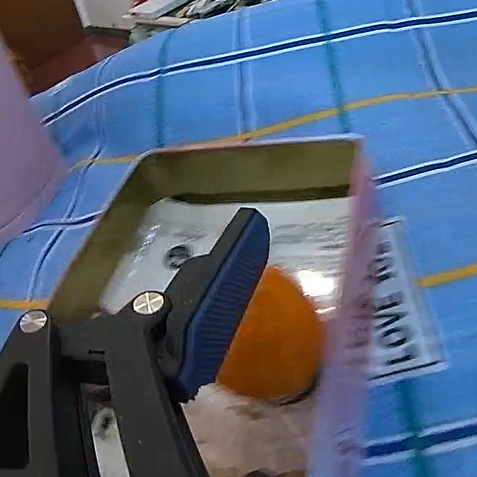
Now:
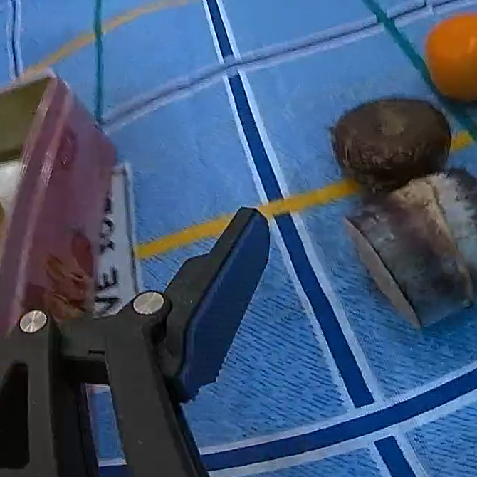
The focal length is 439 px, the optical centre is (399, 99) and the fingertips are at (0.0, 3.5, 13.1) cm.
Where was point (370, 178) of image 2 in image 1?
out of view
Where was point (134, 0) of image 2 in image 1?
[374, 88]
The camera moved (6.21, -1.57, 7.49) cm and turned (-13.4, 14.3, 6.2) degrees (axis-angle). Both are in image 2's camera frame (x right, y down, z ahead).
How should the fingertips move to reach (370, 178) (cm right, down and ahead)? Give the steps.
Match in image 1: out of view, so can't triangulate
Depth ≈ 13.3 cm
Right of the camera = (x - centre x) * depth / focal length = (370 - 399) * 13.3 / 439 = -0.9 cm
Down from the camera = (y - centre y) * depth / focal length = (178 - 99) * 13.3 / 439 = 2.4 cm
Offset = (right, down, depth) - fingertips = (-0.9, 2.4, 13.3) - (0.0, 3.5, 13.1) = (-0.9, -1.1, 0.2) cm
Between the fingers? maybe
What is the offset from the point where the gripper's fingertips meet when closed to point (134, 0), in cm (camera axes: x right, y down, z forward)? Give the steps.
Match in image 1: (374, 88)
Lens distortion: too large to triangulate
Depth ≈ 23.9 cm
Right of the camera ≈ -17.1 cm
Down from the camera ≈ -6.3 cm
Offset = (right, down, depth) - fingertips = (-17.1, -6.3, 23.9) - (0.0, 3.5, 13.1) = (-17.1, -9.8, 10.8) cm
Between the fingers? no
